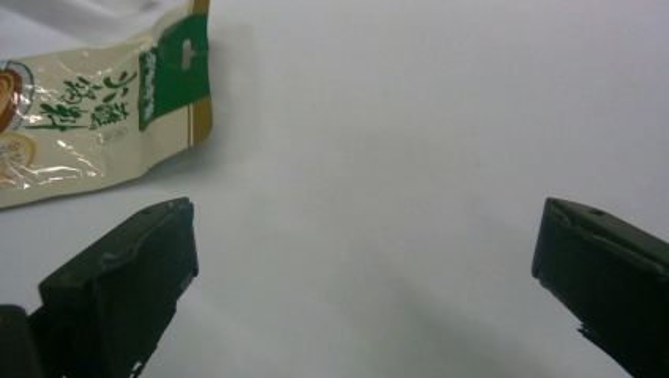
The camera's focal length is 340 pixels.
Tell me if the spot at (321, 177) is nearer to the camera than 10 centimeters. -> nope
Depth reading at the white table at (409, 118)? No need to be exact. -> 19 centimeters
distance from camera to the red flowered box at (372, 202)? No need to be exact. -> I don't see the red flowered box anywhere in the frame.
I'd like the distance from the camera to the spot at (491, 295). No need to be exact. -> 14 centimeters
